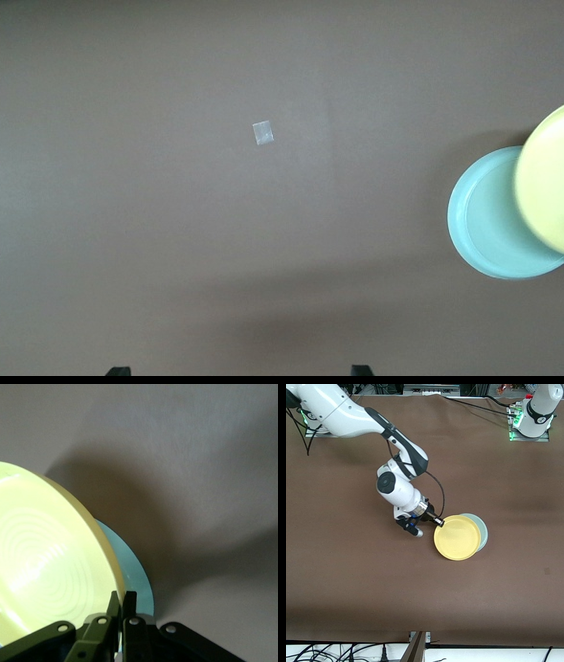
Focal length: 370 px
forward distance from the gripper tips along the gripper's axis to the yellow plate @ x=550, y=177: 0.24 m.
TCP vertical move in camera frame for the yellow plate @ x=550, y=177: Up.
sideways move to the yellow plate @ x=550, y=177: Right 0.31 m.
